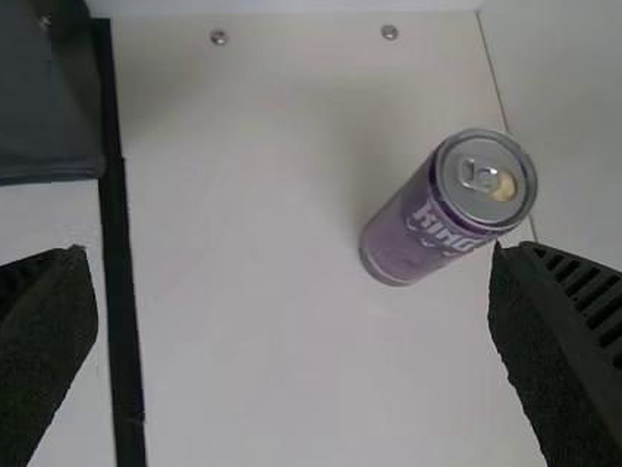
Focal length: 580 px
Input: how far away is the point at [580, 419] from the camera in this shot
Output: 7.5cm
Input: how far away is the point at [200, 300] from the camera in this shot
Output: 39.2cm
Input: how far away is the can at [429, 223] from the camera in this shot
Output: 29.7cm
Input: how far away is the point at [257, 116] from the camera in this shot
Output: 43.4cm
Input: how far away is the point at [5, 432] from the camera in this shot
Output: 8.4cm
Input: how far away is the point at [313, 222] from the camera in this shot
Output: 41.9cm
